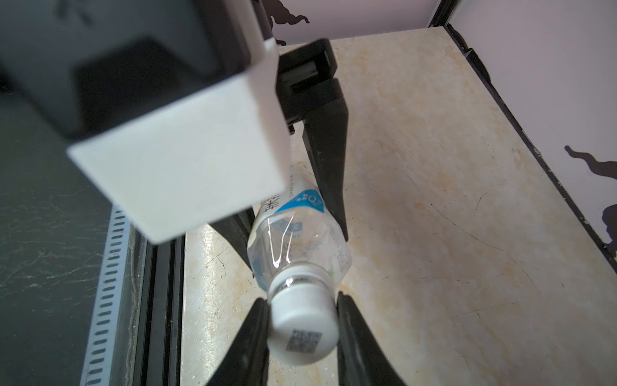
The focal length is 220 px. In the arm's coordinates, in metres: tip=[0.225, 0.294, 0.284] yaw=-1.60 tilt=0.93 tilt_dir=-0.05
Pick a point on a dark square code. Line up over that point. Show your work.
Dark square code: at (302, 340)
Going straight down, the gripper lands at: (302, 309)
Error right in the image ≈ 0.000 m
Error up in the image ≈ -0.010 m
Image right, in the arm's axes = (cos(yaw), sin(yaw)) = (cos(-1.60), sin(-1.60)) = (-0.029, -1.000)
Image up, in the arm's axes = (-sin(yaw), cos(yaw)) = (1.000, -0.029)
Move = error right × image right + error up × image up = 0.000 × (-0.029, -1.000) + (-0.010) × (1.000, -0.029) = (-0.010, 0.000) m
Target = tip + move = (0.225, 0.294) + (-0.010, 0.000) = (0.215, 0.294) m
Length of the move = √((-0.010)² + 0.000²) = 0.010 m
Lined up before the move (within 0.02 m)? 0.010 < 0.02, so yes
